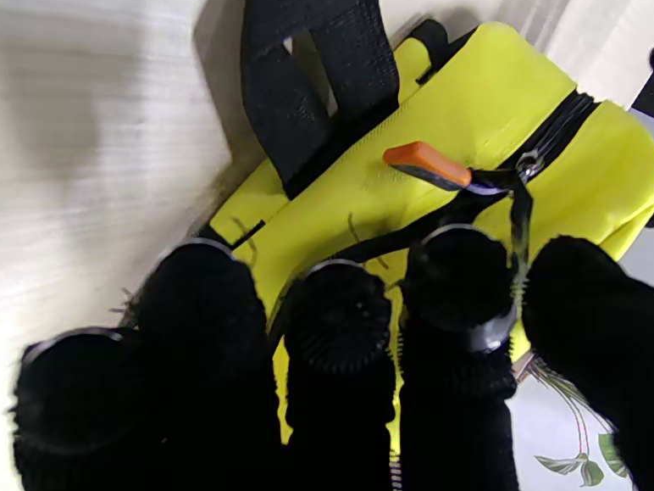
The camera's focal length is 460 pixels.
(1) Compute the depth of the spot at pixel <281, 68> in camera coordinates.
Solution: Around 14 centimeters
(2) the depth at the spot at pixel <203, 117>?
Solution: Around 14 centimeters
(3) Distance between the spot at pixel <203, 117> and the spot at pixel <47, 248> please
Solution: Around 5 centimeters
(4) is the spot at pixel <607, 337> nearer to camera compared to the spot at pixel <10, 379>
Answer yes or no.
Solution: Yes
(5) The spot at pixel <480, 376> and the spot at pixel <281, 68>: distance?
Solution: Around 10 centimeters
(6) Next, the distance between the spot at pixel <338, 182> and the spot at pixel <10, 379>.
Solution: Around 12 centimeters
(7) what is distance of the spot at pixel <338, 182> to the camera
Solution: Around 16 centimeters
